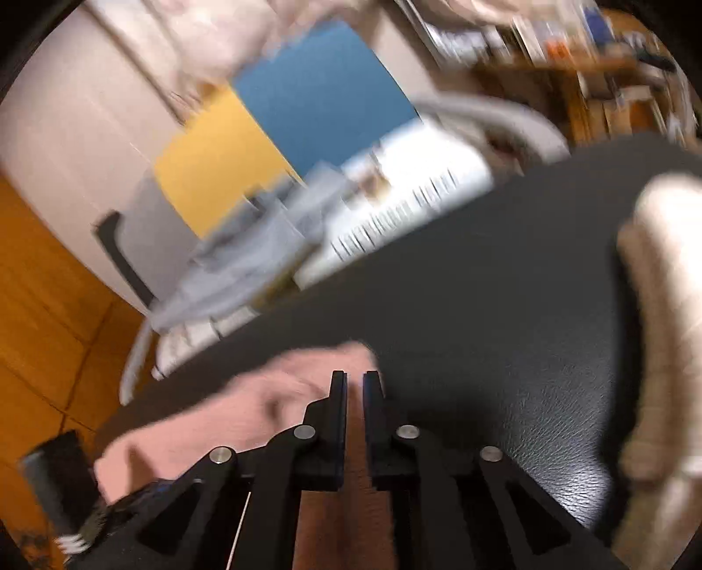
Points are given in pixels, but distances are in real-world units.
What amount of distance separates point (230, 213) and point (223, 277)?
0.17 meters

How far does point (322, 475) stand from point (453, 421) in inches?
3.19

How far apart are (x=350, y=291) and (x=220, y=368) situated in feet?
0.59

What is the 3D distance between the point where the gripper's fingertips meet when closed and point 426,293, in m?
0.08

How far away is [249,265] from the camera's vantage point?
1.818ft

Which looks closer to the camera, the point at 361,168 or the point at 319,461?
the point at 319,461

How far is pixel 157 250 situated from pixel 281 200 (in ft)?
1.77

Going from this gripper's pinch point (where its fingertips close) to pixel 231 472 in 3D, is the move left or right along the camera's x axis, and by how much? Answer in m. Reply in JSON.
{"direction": "left", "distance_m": 0.034}

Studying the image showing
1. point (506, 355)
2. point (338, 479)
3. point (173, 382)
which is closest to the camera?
point (338, 479)

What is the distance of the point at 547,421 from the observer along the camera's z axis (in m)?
0.09

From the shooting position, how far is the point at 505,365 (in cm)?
11.9

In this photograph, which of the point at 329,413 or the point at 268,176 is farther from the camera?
the point at 268,176

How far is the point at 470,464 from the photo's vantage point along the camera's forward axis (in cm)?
6.3

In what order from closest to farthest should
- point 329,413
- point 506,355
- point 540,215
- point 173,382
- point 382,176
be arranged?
point 329,413, point 506,355, point 540,215, point 173,382, point 382,176

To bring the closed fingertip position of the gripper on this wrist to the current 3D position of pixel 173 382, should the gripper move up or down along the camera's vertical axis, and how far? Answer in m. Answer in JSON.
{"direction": "down", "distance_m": 0.070}

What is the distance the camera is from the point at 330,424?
8.3 cm

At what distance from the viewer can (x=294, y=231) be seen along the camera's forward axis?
50.7 centimetres

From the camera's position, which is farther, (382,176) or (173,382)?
(382,176)

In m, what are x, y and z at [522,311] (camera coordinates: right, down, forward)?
(0.096, 0.002, 0.129)

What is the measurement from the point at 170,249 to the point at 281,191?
0.48m

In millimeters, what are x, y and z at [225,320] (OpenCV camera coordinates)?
(-297, 32, 593)

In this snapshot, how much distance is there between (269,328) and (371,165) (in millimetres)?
426

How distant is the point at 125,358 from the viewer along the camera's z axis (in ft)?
3.46

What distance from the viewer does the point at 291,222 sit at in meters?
0.54

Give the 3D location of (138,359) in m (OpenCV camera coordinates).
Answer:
(-0.724, 0.179, 0.700)

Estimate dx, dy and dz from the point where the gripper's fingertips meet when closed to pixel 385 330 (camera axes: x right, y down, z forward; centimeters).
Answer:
(2.2, -2.1, 4.9)

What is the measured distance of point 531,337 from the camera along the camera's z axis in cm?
11.8
